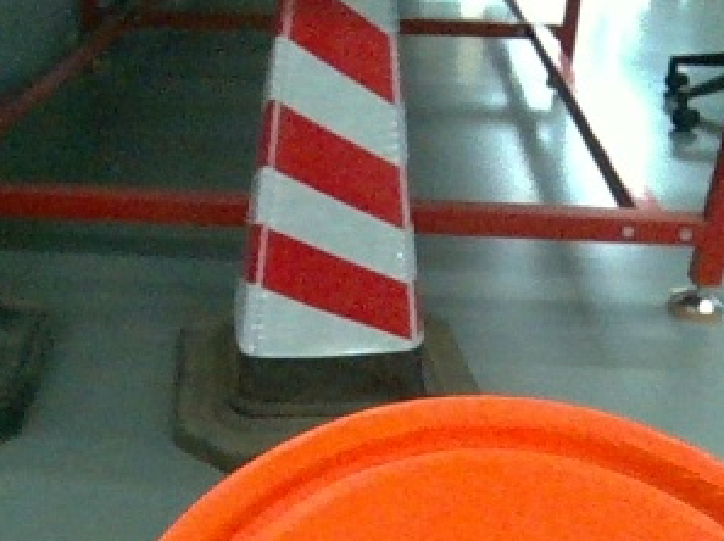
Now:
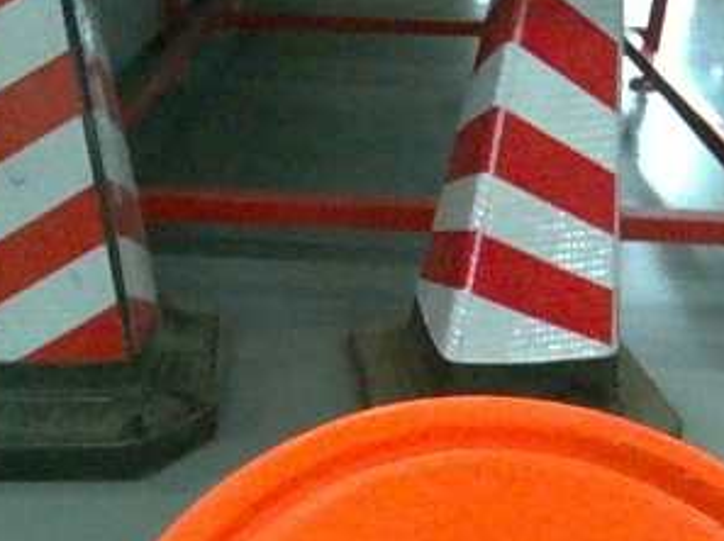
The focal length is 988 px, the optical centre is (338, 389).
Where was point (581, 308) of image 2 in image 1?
[377, 302]
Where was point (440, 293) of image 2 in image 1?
[241, 288]
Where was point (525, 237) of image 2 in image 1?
[313, 232]
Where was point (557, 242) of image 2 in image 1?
[346, 236]
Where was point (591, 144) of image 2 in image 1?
[371, 138]
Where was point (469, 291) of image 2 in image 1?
[260, 285]
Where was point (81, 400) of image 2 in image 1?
out of view
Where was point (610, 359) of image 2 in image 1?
[412, 353]
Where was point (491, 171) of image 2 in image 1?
[272, 166]
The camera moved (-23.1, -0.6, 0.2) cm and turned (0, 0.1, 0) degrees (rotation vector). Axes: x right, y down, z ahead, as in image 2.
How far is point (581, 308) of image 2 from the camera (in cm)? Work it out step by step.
In image 1: (377, 302)
Lens distortion: small
Corrected for the turn = (377, 302) rotated by (0, -0.1, 0) degrees = (375, 302)
Disparity in x = 375 - 581 = -206 px
Pixels from centre = 375 - 338 = 37 px
Depth = (focal length * move right - pixels from centre * move ahead) / disparity = (988 * (-23.1) - 37 * 0.2) / (-206) = (-22822.8 - 7.4) / (-206) = -22830.2 / (-206) = 110.8 cm
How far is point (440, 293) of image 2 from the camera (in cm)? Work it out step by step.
In image 1: (241, 288)
Lens distortion: small
Corrected for the turn = (241, 288) rotated by (0, -0.1, 0) degrees = (239, 288)
Disparity in x = 239 - 440 = -201 px
Pixels from centre = 239 - 338 = -99 px
Depth = (focal length * move right - pixels from centre * move ahead) / disparity = (988 * (-23.1) - (-99) * 0.2) / (-201) = (-22822.8 - (-19.8)) / (-201) = -22803 / (-201) = 113.4 cm
